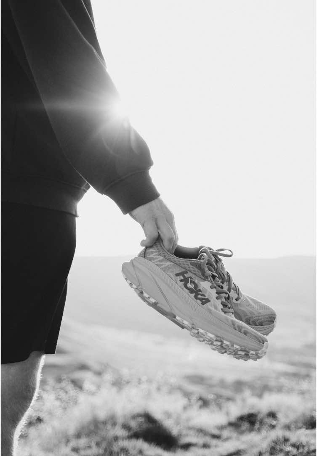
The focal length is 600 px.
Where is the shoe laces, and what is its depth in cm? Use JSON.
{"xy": [216, 283], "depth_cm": 113.5}
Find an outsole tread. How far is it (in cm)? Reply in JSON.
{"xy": [201, 334], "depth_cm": 105.5}
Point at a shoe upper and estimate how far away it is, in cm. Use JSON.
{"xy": [200, 284], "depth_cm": 111.1}
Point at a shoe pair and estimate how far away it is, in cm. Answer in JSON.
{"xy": [201, 298], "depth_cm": 109.6}
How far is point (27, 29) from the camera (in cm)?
98.2
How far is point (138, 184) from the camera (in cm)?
97.9
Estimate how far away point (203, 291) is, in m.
1.108
